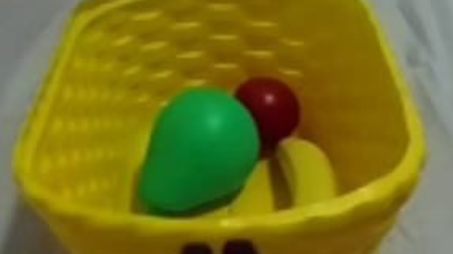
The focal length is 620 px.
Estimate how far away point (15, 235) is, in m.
0.392
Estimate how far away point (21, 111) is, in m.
0.505
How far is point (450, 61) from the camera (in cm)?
47.6
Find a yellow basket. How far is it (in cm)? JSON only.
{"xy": [215, 27], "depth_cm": 43.4}
